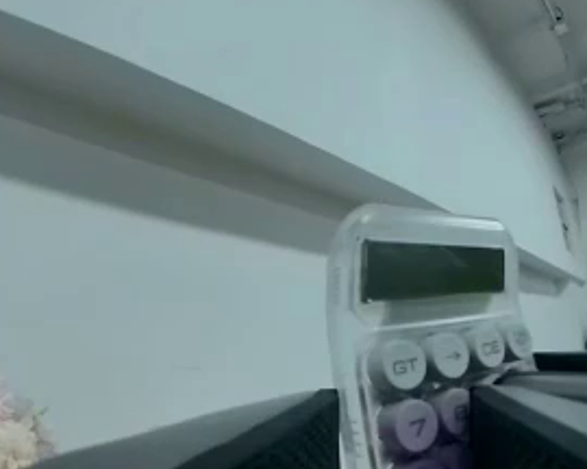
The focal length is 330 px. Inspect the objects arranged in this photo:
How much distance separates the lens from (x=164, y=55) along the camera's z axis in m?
0.457

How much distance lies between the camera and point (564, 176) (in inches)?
93.19

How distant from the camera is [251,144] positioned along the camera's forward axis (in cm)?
60.8

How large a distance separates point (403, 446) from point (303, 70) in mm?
658

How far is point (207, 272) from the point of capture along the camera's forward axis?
0.602 meters

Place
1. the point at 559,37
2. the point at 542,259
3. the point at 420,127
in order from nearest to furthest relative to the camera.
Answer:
the point at 420,127 → the point at 542,259 → the point at 559,37

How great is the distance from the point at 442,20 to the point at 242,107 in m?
1.306

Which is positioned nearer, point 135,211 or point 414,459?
point 414,459

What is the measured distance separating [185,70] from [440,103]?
845 mm

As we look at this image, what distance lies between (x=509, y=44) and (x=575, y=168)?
5.346 feet

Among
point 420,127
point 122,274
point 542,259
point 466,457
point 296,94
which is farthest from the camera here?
point 542,259

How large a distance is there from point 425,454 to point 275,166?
0.637m

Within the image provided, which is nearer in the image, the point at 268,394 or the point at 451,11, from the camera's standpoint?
the point at 268,394

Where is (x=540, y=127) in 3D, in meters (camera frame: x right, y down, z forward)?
(2.079, -0.956, 2.195)

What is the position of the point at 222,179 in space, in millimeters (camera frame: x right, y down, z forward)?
(-139, -106, 656)

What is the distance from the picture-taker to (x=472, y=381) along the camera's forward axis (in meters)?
0.099

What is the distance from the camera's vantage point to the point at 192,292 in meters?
0.579

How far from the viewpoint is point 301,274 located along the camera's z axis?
71.0cm

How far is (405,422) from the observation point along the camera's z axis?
0.093 meters

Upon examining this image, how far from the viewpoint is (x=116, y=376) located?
480 mm

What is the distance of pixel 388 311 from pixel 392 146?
0.706m

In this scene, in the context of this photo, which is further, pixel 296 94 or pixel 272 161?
pixel 272 161

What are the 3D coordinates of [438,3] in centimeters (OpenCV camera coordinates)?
(63.4, -114.9, 127.5)
